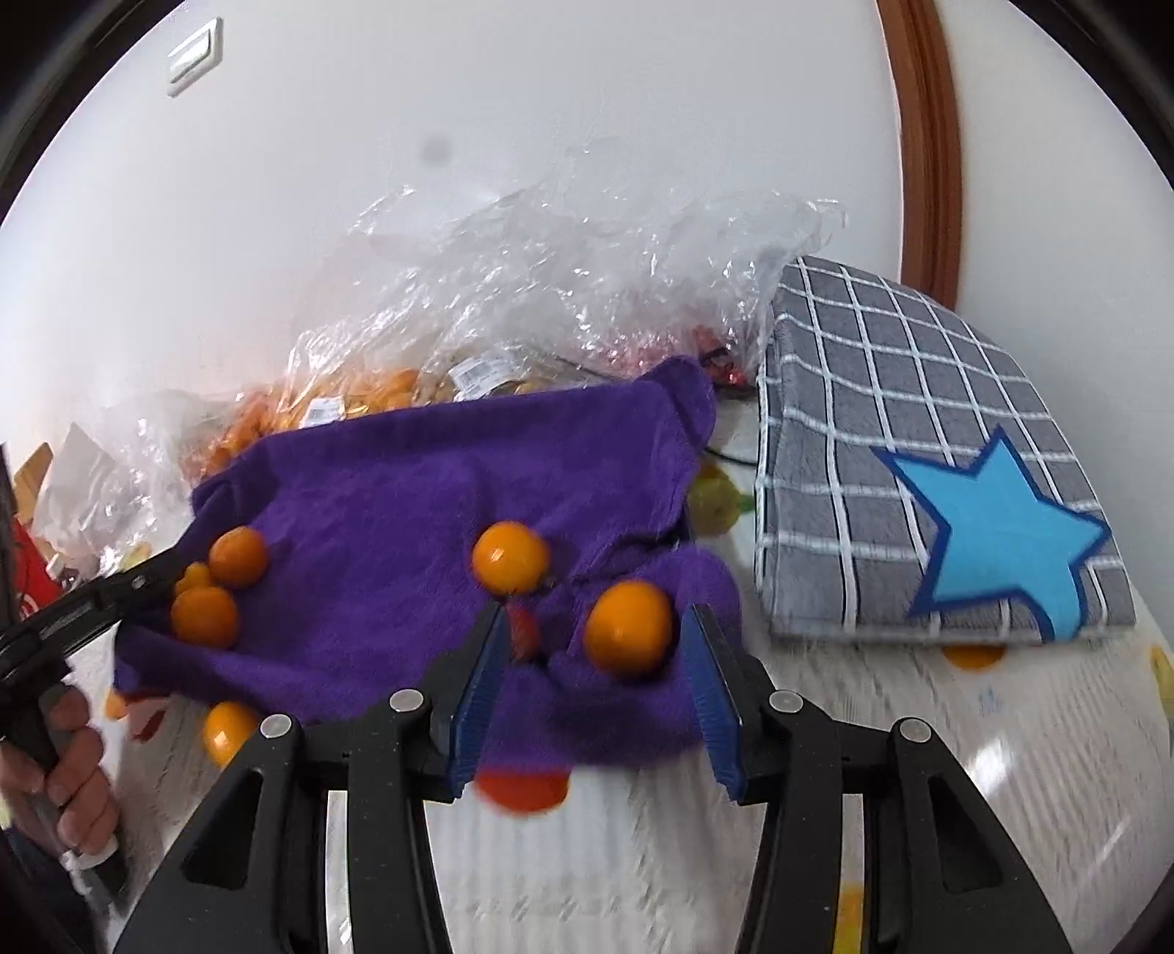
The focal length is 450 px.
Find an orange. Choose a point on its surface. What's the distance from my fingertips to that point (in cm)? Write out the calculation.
Where the fingertips would meet: pixel (599, 623), depth: about 12.9 cm
Orange: pixel (629, 626), depth: about 15.3 cm
Forward = object depth - fingertip depth = 15.3 - 12.9 = 2.4 cm
Right of the fingertips: about 1.1 cm
Down from the fingertips: about 0.8 cm
Distance = sqrt(forward^2 + right^2 + down^2) = sqrt(2.4^2 + 1.1^2 + 0.8^2) = 2.8 cm
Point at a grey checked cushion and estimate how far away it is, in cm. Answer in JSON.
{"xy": [918, 441], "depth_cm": 21.7}
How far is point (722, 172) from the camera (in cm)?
35.2
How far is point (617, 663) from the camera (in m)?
0.152
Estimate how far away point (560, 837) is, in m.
0.121
